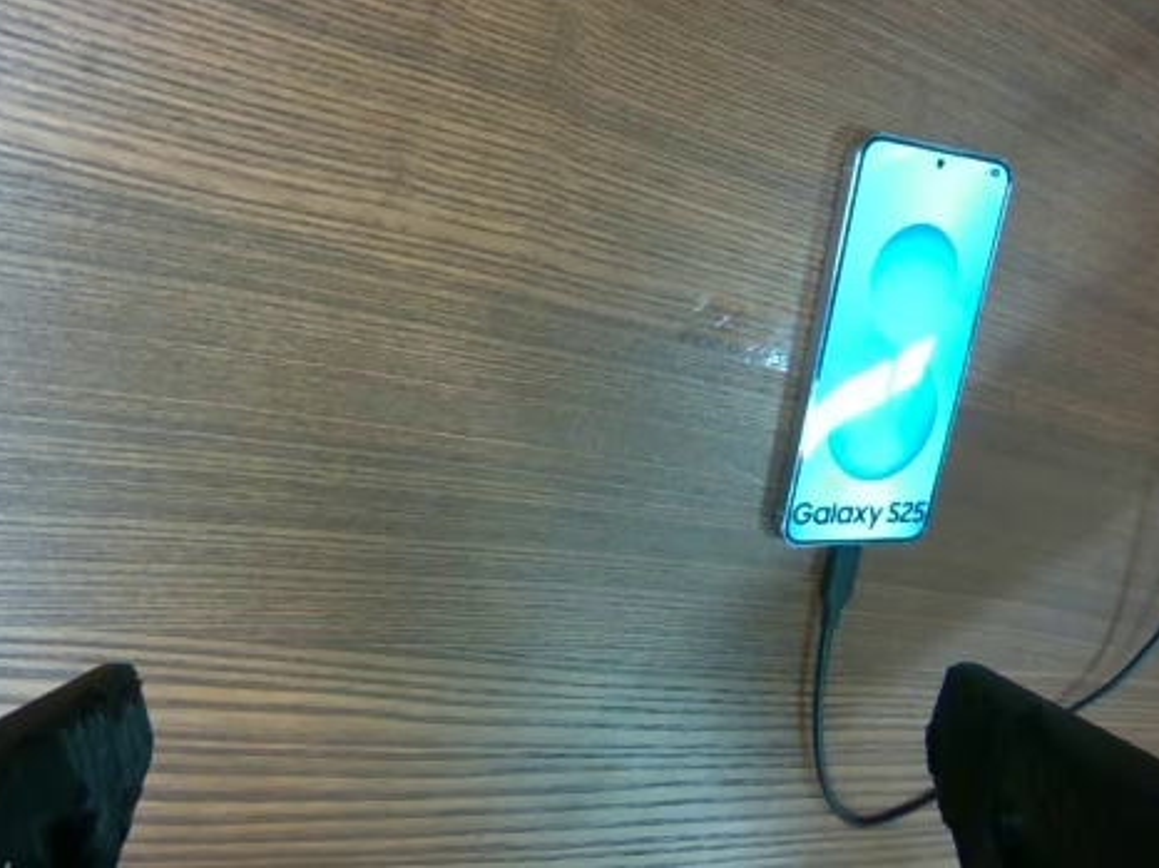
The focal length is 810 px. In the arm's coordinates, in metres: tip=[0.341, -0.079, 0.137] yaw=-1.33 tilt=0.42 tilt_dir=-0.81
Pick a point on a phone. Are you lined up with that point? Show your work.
Phone: at (918, 225)
Going straight down, the gripper lands at: (355, 415)
Offset right in the picture ≈ 0.193 m
Offset up in the picture ≈ 0.055 m
Picture right, in the arm's axes = (cos(yaw), sin(yaw)) = (cos(-1.33), sin(-1.33)) = (0.238, -0.971)
Picture up, in the arm's axes = (-sin(yaw), cos(yaw)) = (0.971, 0.238)
Move = offset right · picture right + offset up · picture up = 0.193 · (0.238, -0.971) + 0.055 · (0.971, 0.238) = (0.099, -0.174) m
Goal = tip + move = (0.341, -0.079) + (0.099, -0.174) = (0.440, -0.253) m
Distance to move = √(0.099² + (-0.174)²) = 0.200 m
Lined up (within 0.02 m)? 0.200 ≥ 0.02, so no
